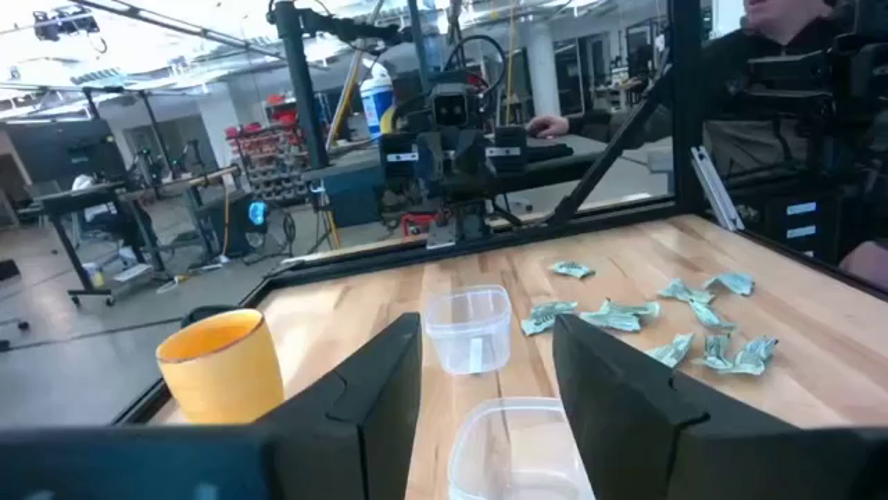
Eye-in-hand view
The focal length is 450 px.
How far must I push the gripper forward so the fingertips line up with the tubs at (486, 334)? Looks like 29.4 cm.
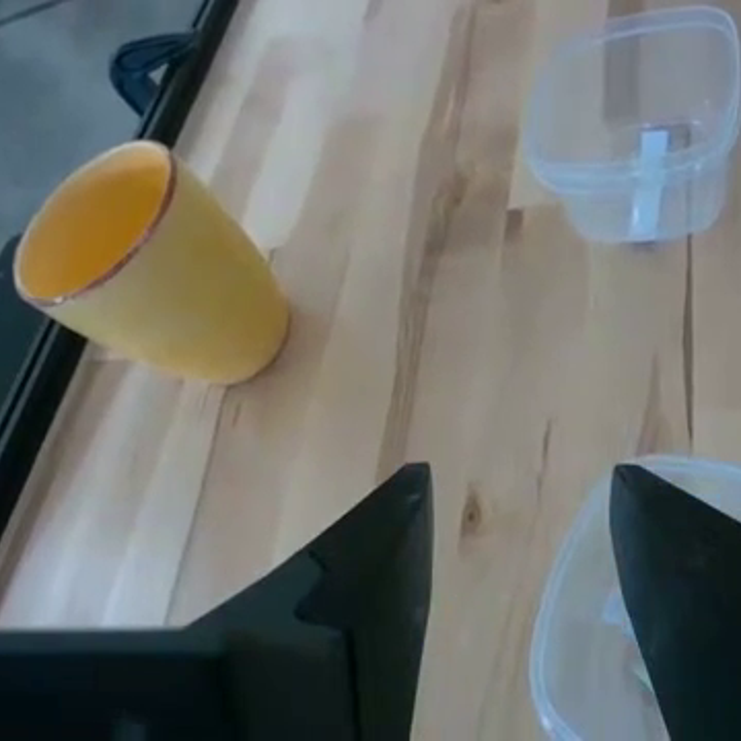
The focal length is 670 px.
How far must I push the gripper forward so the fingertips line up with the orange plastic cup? Looks like 16.5 cm.
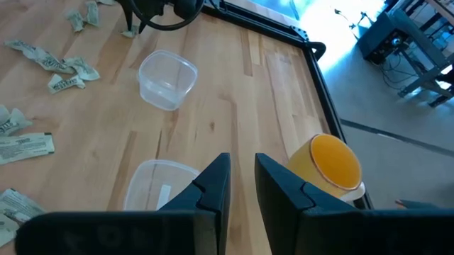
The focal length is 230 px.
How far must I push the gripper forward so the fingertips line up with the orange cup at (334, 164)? Looks like 19.9 cm.
